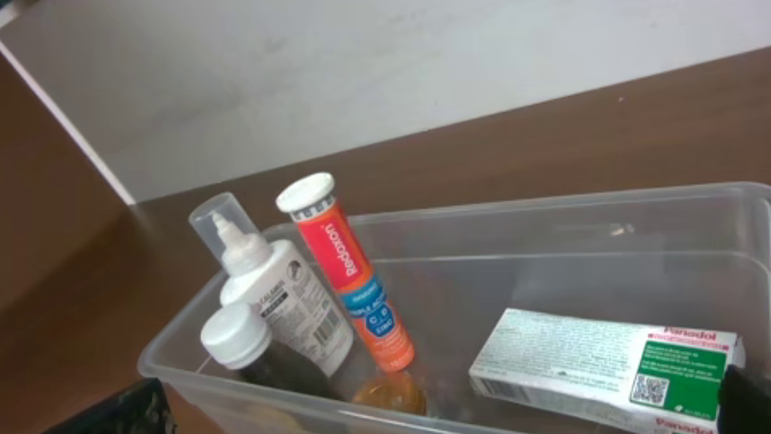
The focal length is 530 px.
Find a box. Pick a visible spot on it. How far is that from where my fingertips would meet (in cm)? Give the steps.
Where the fingertips would meet: at (421, 406), depth: about 9.5 cm
Box: at (606, 374), depth: about 24.4 cm
Ahead = object depth - fingertip depth = 24.4 - 9.5 = 14.9 cm
Right of the fingertips: about 8.6 cm
Down from the fingertips: about 4.1 cm
Distance = sqrt(ahead^2 + right^2 + down^2) = sqrt(14.9^2 + 8.6^2 + 4.1^2) = 17.7 cm
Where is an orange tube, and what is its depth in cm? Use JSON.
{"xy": [342, 289], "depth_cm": 31.9}
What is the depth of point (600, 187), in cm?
43.7
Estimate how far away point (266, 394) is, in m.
0.234
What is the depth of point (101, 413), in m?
0.077
